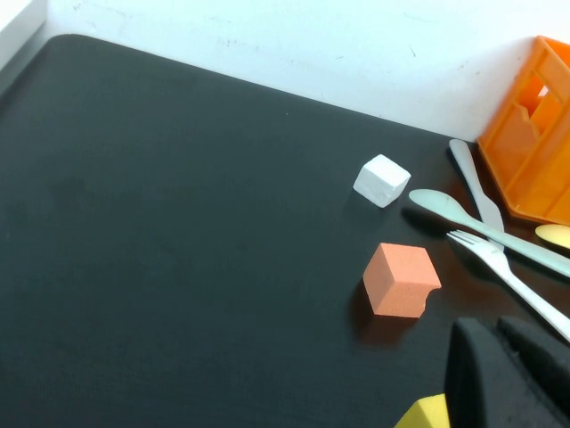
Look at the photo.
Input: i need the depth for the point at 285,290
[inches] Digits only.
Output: 14.8
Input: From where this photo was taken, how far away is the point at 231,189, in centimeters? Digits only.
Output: 44.5
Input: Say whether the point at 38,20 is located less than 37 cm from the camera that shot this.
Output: no
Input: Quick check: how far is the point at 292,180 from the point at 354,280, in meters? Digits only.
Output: 0.121
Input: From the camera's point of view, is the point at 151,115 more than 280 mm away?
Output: yes
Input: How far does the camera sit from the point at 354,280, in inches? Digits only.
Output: 15.8
